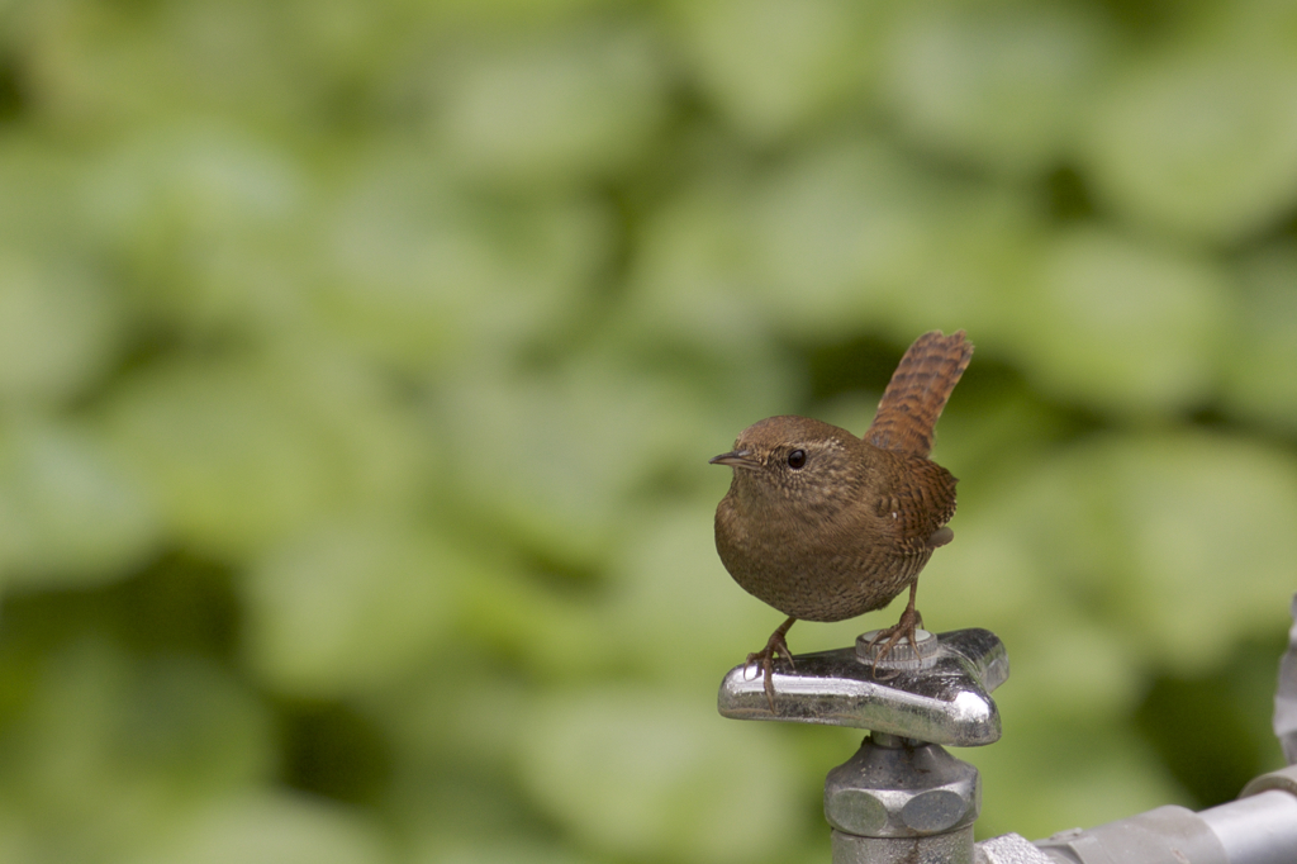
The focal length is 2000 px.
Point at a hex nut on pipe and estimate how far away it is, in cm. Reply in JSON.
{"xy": [901, 792], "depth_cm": 34.5}
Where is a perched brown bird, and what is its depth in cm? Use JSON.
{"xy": [844, 503], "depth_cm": 36.8}
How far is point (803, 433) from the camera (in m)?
0.371
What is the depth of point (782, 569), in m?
0.357
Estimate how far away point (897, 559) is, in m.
0.371
